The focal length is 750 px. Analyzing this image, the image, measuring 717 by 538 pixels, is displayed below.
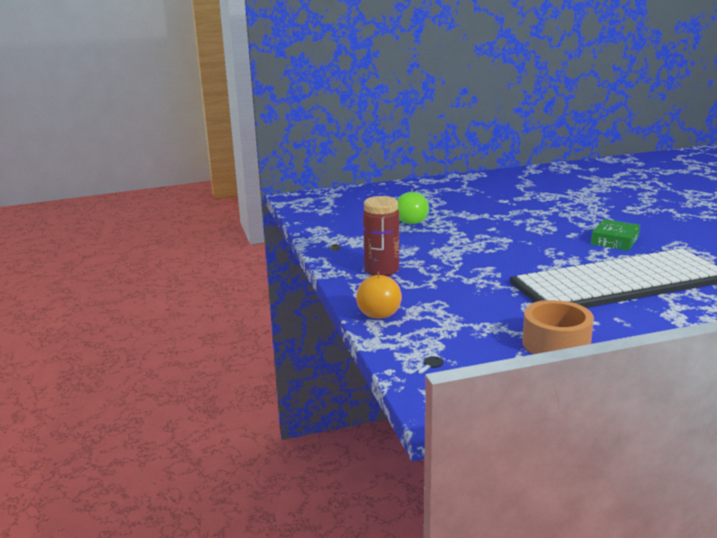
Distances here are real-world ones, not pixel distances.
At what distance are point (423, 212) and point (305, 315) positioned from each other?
53.6cm

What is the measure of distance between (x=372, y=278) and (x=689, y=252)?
0.62 meters

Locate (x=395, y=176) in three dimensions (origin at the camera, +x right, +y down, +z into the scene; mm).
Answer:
(93, -232, 1863)

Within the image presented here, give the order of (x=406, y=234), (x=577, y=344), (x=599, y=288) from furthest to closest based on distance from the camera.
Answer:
(x=406, y=234), (x=599, y=288), (x=577, y=344)

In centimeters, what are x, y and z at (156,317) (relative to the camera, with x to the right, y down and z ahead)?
(-75.1, 18.2, 277.1)

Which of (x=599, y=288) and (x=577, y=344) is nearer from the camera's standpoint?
(x=577, y=344)

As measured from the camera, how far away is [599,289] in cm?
122.8

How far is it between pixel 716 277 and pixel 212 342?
174.5 cm

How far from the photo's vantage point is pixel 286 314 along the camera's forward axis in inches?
75.76

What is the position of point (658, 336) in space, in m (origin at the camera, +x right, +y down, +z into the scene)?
(0.336, 0.076, 0.835)

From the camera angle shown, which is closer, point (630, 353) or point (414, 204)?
point (630, 353)

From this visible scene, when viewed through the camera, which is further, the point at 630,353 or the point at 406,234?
the point at 406,234

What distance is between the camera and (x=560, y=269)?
1.30 m

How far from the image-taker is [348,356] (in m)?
2.03

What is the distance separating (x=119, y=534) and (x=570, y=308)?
1.23m

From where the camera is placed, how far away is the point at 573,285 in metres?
1.24

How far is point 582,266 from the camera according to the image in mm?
1309

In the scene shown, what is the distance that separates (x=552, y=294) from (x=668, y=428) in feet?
1.21

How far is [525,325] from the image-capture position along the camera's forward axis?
1.08 metres

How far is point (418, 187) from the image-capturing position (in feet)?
5.92

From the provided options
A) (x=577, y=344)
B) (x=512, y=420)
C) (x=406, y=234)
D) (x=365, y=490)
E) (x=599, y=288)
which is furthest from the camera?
(x=365, y=490)

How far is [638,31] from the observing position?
190.2cm

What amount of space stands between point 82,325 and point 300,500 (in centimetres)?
129.9
